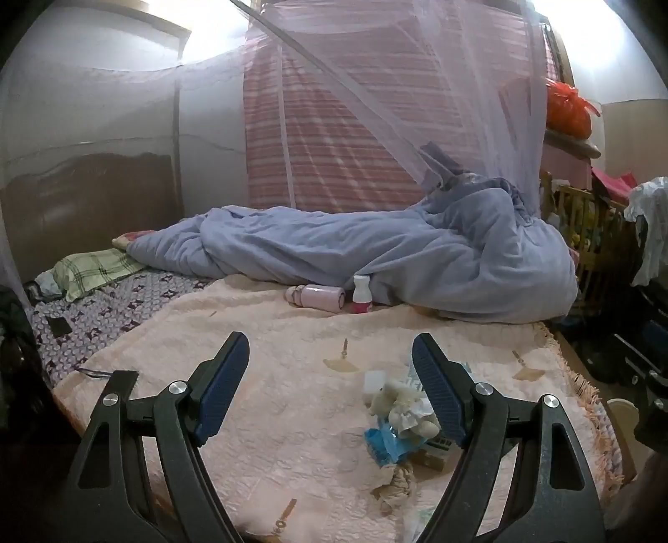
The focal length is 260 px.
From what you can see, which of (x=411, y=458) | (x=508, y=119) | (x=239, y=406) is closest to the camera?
(x=411, y=458)

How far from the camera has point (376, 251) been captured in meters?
0.625

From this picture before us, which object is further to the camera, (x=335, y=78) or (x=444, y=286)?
(x=444, y=286)

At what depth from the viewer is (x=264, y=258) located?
760 millimetres

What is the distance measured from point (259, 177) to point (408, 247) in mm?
1407

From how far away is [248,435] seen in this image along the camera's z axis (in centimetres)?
32.2

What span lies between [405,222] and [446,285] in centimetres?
21.5

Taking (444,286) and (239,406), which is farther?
(444,286)

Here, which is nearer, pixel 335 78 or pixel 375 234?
pixel 335 78

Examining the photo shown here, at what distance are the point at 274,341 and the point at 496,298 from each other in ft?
1.618

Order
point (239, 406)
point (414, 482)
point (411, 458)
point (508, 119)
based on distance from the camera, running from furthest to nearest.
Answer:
point (508, 119) → point (239, 406) → point (411, 458) → point (414, 482)

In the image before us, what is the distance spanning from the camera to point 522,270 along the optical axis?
0.429 meters

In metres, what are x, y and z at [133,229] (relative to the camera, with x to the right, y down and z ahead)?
(-1.286, -0.286, 1.298)

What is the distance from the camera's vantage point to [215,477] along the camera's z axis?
241 mm

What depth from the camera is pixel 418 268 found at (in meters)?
0.561

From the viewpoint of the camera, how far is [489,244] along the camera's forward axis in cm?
48.7

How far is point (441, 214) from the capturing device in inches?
26.24

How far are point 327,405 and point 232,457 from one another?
0.183m

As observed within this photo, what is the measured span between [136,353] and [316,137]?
59.82 inches

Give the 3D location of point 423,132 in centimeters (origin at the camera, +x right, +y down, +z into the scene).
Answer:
(23.3, -35.5, 54.9)

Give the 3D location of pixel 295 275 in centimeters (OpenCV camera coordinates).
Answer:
(-9.9, 0.7, 72.8)

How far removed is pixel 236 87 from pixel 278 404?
6.398 ft

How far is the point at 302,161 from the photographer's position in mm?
1554
